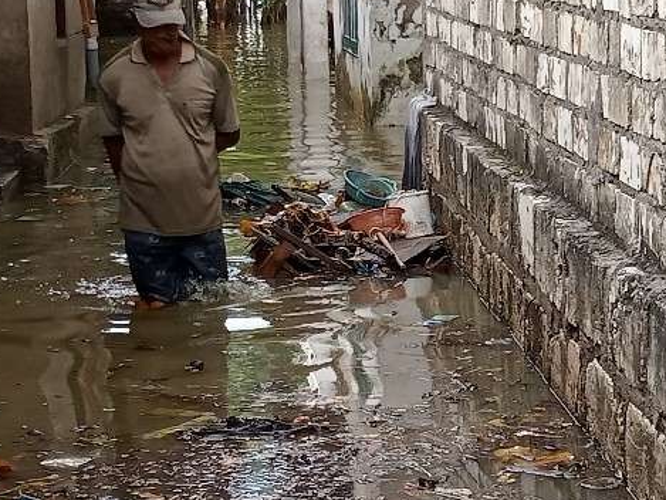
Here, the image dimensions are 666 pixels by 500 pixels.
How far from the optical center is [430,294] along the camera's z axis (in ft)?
29.8

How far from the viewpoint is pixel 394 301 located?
8.91 meters

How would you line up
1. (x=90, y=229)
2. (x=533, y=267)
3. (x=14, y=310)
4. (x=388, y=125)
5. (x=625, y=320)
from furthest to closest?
(x=388, y=125) → (x=90, y=229) → (x=14, y=310) → (x=533, y=267) → (x=625, y=320)

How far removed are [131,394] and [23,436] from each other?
0.70 metres

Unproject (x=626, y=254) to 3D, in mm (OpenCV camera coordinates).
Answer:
(1075, 18, 6038)

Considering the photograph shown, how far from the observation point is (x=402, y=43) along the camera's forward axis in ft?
52.4

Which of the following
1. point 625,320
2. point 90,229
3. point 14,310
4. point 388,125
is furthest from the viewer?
point 388,125

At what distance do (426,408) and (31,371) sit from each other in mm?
1901

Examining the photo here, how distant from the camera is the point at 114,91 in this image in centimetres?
847

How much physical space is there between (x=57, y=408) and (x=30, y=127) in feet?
20.7

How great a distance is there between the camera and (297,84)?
74.1 feet

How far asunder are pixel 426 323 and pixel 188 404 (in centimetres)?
181

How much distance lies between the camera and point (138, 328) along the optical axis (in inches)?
328

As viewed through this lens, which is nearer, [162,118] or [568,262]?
[568,262]

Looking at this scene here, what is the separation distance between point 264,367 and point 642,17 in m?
2.58

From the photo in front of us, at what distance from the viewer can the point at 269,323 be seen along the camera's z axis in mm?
8416

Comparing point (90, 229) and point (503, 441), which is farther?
point (90, 229)

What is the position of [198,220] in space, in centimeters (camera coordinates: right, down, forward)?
(-70, -15, 864)

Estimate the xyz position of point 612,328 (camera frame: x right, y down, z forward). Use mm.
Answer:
(997, 281, 5884)

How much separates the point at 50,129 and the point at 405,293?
17.0ft

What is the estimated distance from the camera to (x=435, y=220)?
34.3ft

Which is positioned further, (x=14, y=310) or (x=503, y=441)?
(x=14, y=310)

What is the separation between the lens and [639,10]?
5865mm
